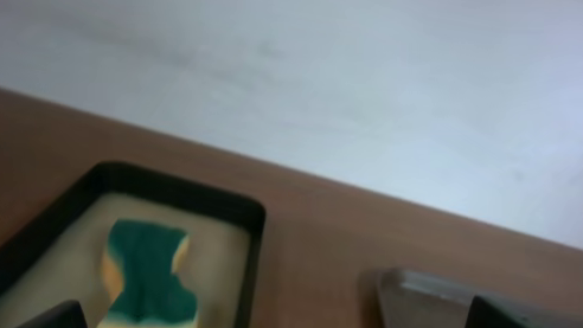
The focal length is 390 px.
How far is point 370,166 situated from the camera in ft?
2.12

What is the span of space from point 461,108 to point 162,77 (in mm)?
463

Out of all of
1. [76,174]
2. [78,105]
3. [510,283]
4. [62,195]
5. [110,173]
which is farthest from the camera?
[78,105]

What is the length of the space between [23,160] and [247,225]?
276mm

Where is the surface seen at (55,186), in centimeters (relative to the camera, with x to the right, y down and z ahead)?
(-26.2, 2.5, 41.5)

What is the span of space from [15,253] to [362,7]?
1.638ft

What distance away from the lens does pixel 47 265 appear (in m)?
0.31

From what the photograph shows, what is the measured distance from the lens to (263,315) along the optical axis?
337mm

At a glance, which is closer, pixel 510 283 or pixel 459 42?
pixel 510 283

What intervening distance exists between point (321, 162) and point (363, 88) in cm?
13.7

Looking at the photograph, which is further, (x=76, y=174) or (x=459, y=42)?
(x=459, y=42)

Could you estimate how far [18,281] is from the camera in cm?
28.4

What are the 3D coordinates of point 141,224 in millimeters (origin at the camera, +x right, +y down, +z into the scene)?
(-136, 55, 342)

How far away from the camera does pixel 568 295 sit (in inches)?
21.02

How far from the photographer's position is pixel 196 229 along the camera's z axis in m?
0.41

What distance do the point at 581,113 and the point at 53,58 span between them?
816 millimetres

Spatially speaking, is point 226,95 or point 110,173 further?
point 226,95

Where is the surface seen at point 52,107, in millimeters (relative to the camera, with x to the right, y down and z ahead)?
(-374, -89, 592)

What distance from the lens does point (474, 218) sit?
68.3 centimetres

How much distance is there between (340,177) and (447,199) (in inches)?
7.49

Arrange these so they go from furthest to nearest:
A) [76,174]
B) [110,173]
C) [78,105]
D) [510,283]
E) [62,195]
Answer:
1. [78,105]
2. [510,283]
3. [76,174]
4. [110,173]
5. [62,195]

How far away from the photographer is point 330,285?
0.40 meters

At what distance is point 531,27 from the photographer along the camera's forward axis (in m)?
0.56
